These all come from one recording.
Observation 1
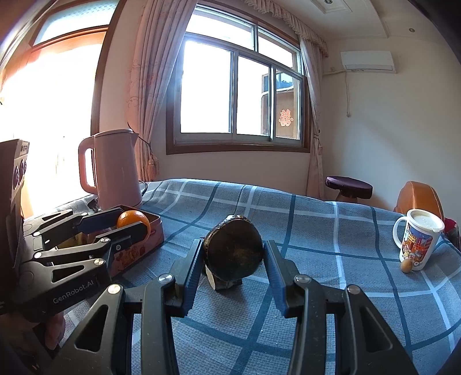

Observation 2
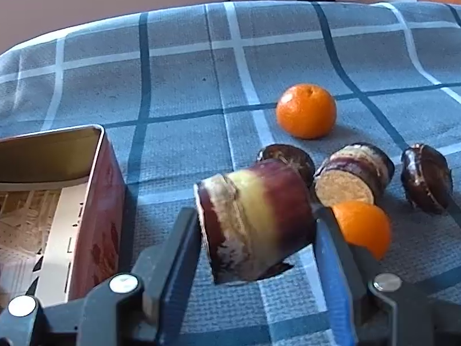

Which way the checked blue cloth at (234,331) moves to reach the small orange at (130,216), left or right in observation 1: left.
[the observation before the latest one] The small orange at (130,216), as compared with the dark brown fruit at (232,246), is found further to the left in the image.
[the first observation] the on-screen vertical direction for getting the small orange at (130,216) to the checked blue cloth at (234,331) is down
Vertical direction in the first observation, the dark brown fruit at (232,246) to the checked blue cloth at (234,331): down.
